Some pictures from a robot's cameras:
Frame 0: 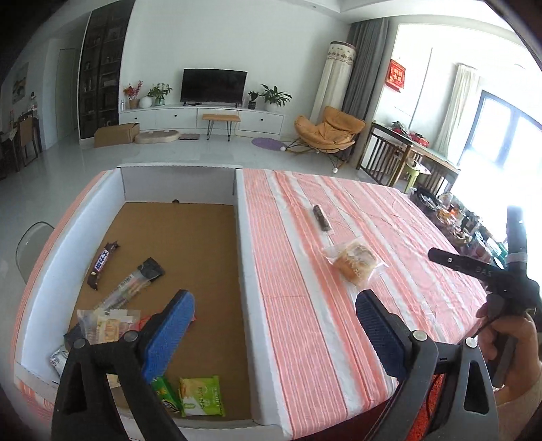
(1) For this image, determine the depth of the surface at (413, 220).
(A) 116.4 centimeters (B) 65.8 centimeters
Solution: (B) 65.8 centimeters
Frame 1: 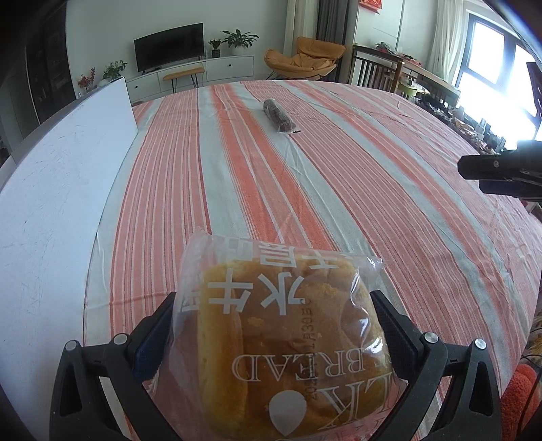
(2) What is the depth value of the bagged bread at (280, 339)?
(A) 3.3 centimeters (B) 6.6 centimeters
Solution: (B) 6.6 centimeters
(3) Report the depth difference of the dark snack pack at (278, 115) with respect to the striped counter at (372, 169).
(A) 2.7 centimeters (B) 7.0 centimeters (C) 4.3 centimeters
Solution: (C) 4.3 centimeters
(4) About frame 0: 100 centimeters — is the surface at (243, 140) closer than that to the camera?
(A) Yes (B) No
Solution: (B) No
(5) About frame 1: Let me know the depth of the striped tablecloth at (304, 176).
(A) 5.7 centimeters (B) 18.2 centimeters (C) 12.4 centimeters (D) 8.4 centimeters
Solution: (B) 18.2 centimeters
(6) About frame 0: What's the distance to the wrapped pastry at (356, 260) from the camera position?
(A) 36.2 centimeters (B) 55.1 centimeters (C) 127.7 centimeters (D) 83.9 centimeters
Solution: (A) 36.2 centimeters
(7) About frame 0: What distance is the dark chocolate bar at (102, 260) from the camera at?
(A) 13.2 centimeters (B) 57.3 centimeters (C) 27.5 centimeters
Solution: (C) 27.5 centimeters
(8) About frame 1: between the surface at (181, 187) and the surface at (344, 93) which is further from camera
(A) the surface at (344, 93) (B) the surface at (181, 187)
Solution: (A) the surface at (344, 93)
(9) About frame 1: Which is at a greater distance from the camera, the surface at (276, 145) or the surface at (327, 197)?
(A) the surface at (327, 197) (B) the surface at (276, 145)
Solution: (B) the surface at (276, 145)
